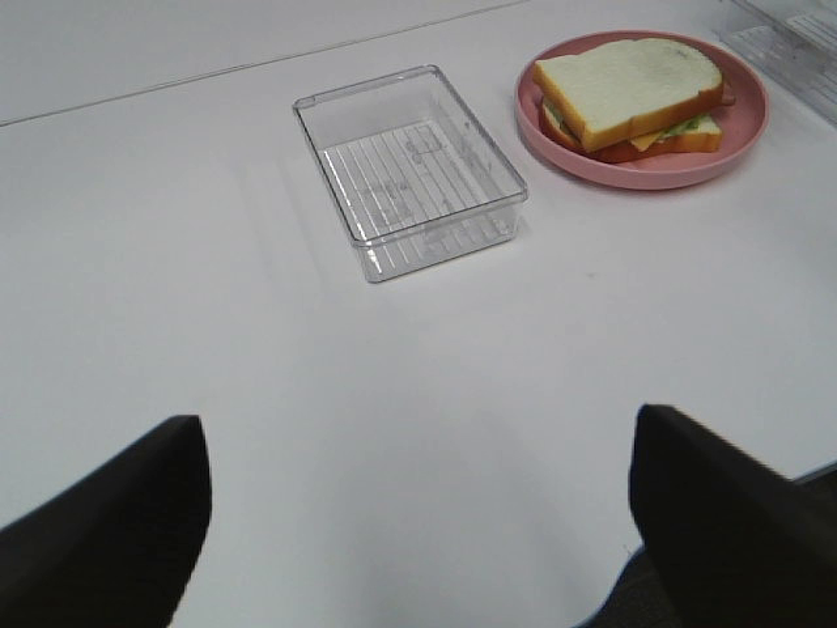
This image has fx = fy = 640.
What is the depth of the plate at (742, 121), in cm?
51.8
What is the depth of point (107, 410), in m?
0.419
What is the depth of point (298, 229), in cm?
52.0
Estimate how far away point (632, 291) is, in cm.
45.8
